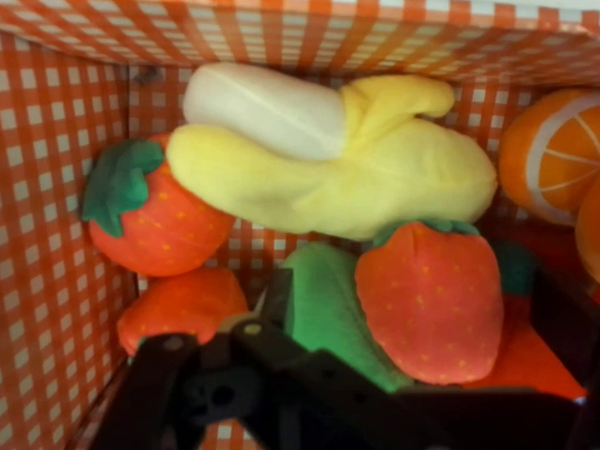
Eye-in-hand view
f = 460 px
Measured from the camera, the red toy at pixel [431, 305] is 14 centimeters away.
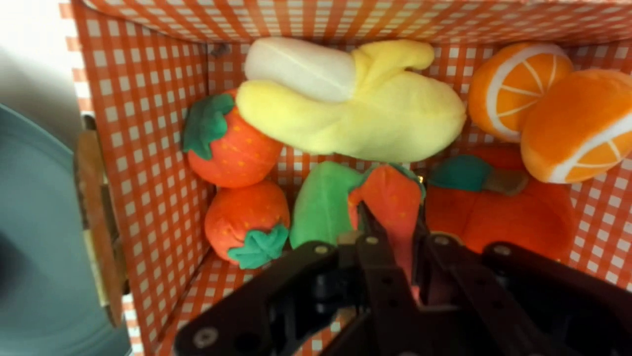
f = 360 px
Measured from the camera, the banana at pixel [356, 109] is 18 centimeters away.
